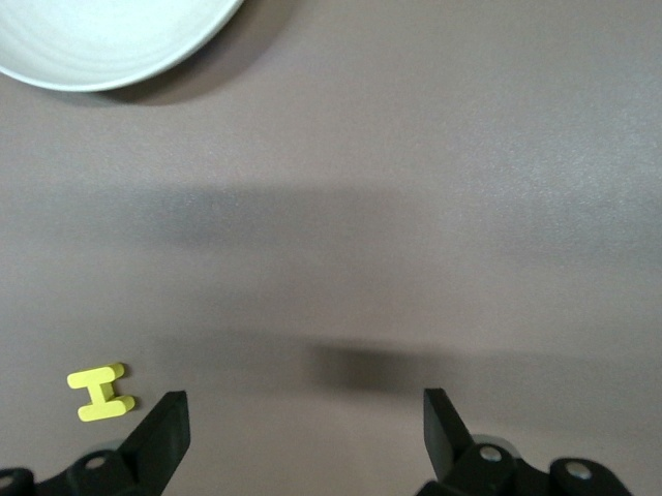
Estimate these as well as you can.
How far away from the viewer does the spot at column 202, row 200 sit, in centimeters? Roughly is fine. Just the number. 21
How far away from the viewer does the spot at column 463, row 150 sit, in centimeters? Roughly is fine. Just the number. 18
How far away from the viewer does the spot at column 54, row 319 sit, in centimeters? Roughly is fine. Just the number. 23
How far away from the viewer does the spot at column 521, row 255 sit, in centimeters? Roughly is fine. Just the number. 18
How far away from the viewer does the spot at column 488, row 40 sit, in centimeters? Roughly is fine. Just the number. 18
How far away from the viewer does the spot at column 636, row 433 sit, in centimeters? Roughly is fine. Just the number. 19
